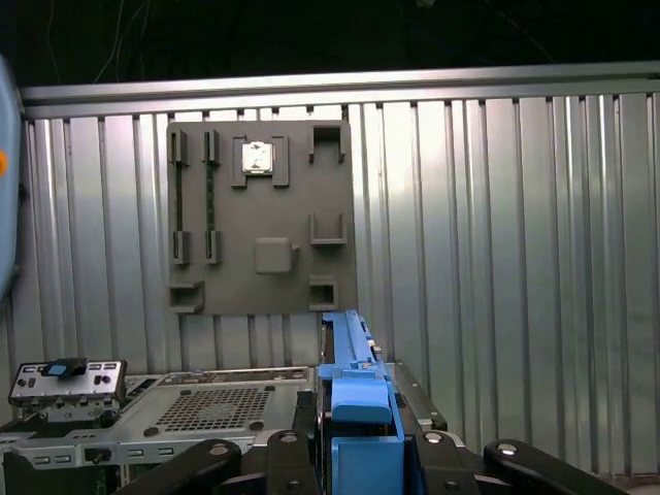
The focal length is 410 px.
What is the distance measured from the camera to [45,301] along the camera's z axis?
1.532 ft

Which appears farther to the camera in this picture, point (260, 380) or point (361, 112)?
point (361, 112)

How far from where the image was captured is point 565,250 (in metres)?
0.476

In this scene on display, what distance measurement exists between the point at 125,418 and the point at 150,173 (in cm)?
26.4

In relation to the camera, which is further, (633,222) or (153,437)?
(633,222)

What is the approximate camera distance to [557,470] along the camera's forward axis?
3.82 inches

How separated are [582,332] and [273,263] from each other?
38.6 cm

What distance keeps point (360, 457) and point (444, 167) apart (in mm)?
409

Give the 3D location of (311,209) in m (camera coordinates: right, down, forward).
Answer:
(-0.020, -0.049, 0.461)

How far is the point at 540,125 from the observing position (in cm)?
47.3

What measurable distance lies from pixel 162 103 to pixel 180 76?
0.944m

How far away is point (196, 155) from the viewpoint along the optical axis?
0.453m

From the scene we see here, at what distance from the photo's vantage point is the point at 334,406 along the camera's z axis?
11.8 cm

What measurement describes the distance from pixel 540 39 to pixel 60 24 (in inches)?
60.07

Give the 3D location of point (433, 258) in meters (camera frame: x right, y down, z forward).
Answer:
(0.120, 0.006, 0.473)

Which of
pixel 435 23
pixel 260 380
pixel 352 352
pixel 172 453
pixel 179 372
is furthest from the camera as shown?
pixel 435 23

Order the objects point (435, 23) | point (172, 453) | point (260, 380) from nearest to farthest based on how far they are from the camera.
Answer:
1. point (172, 453)
2. point (260, 380)
3. point (435, 23)

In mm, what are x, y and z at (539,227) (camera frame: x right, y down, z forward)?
(246, -30, 475)

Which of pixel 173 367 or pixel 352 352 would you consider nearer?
pixel 352 352

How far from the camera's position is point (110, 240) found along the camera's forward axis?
468mm

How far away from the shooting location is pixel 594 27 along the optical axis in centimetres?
128.9

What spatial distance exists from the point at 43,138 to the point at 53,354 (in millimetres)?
248

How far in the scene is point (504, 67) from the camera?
0.468 m
